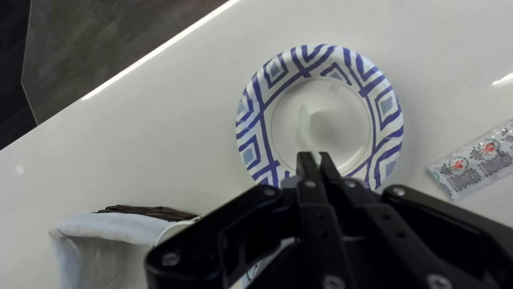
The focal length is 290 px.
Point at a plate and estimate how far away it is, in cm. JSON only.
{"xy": [318, 79], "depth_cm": 28.4}
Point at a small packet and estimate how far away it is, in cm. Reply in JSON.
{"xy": [479, 163], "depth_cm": 24.0}
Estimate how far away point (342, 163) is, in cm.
28.3
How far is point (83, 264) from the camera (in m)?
0.367
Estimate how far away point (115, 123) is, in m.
0.405
